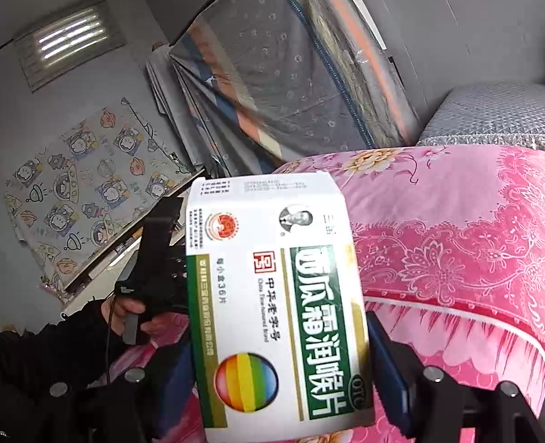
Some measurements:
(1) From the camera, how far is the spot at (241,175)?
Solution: 2.41 m or so.
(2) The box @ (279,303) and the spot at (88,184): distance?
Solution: The distance is about 2.60 m.
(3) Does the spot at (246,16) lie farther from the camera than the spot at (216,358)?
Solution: Yes
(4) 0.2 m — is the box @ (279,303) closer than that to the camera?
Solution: Yes
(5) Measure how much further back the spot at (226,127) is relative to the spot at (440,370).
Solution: 2.03 m farther.
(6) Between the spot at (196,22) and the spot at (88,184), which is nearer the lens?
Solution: The spot at (196,22) sits closer.
